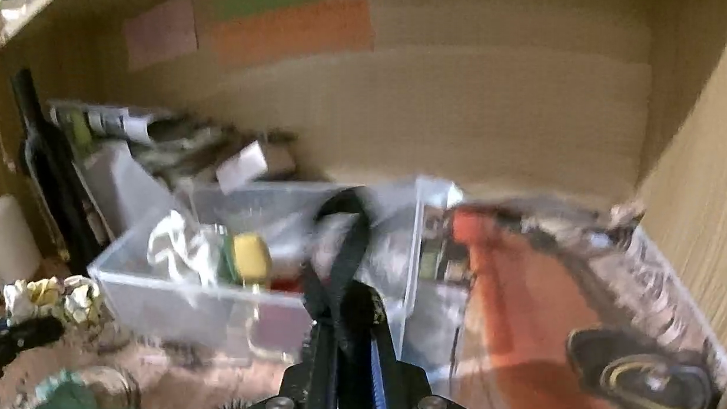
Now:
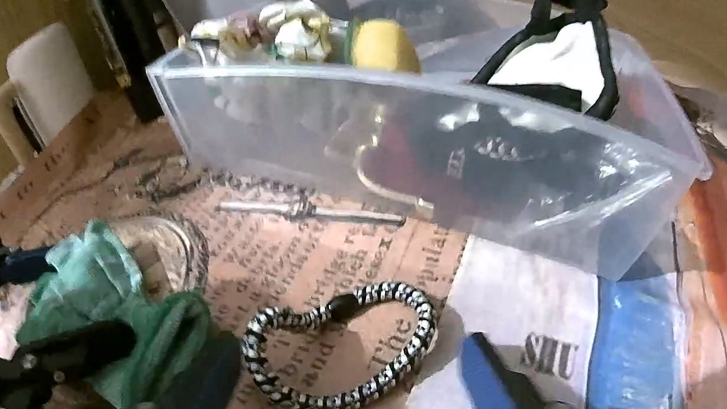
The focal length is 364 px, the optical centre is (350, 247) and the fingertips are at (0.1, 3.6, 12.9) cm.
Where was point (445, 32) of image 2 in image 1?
[291, 208]
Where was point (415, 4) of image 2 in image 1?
[268, 192]
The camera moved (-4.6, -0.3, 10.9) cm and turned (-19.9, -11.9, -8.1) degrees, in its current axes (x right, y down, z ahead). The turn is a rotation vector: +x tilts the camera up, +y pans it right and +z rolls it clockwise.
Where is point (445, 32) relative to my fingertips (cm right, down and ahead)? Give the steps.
Match in image 1: (291, 208)
Lens distortion: too large to triangulate
Depth ≈ 24.4 cm
Right of the camera ≈ 7.5 cm
Down from the camera ≈ -17.0 cm
Offset = (right, down, depth) − fingertips = (7.5, -17.0, 24.4) − (0.1, 3.6, 12.9) = (7.4, -20.6, 11.5) cm
Is that point where the fingertips would close? no
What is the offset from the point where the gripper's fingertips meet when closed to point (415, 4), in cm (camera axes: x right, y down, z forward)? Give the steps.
Match in image 1: (268, 192)
Lens distortion: too large to triangulate
Depth ≈ 22.3 cm
Right of the camera ≈ 4.8 cm
Down from the camera ≈ -18.1 cm
Offset = (right, down, depth) − fingertips = (4.8, -18.1, 22.3) − (0.1, 3.6, 12.9) = (4.7, -21.7, 9.4) cm
Is that point where the fingertips would close? no
